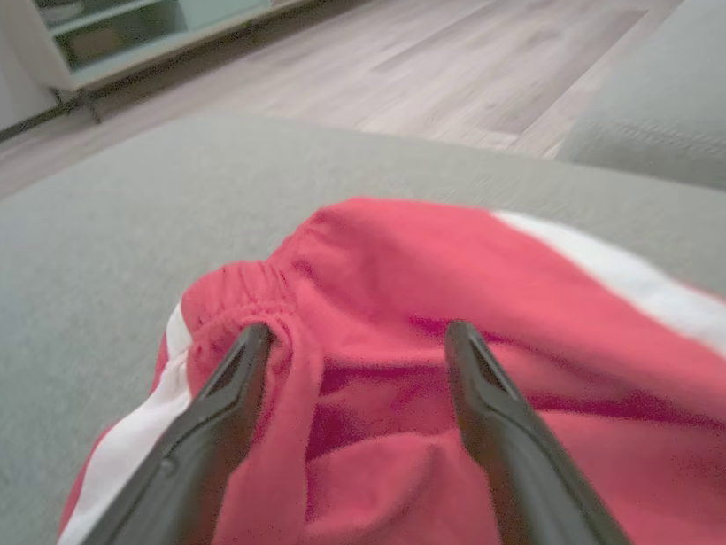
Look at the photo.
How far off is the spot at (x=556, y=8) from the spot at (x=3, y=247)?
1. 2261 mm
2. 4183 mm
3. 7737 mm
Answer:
1.
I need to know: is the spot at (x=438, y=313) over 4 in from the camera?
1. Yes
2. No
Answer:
1.
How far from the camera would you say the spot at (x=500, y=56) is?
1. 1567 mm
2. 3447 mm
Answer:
1.
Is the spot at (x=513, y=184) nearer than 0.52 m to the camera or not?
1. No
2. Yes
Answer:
2.
